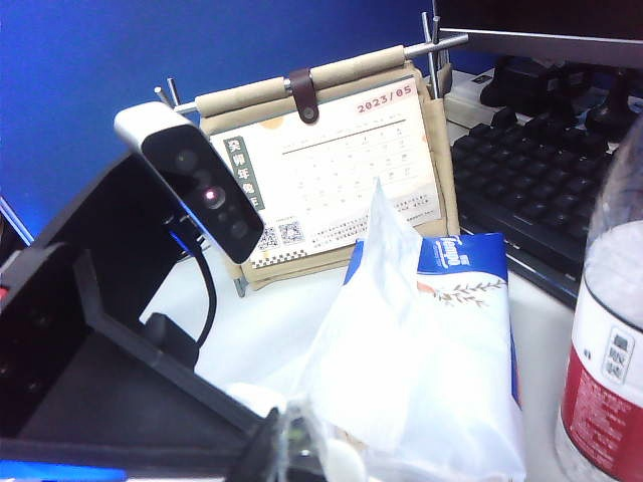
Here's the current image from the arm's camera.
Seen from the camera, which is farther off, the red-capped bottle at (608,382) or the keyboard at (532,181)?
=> the keyboard
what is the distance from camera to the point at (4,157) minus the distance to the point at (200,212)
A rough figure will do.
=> ~29 cm
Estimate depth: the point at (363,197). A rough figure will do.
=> ~36 cm
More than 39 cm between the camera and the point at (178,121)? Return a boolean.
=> false
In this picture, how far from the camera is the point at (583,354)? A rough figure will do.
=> ~17 cm
